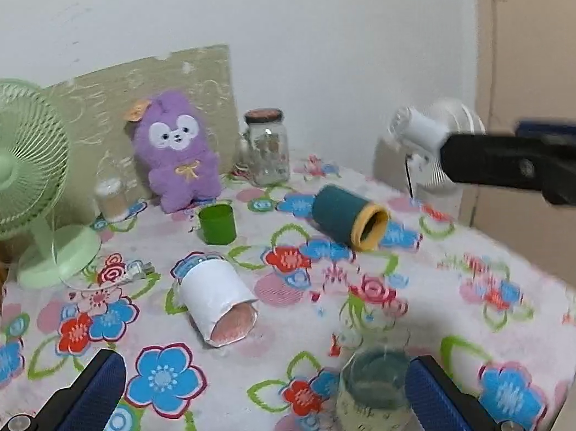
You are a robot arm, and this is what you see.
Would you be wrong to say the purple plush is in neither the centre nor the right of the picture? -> no
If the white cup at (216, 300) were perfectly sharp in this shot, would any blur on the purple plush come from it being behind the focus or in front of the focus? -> behind the focus
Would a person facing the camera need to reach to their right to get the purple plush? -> yes
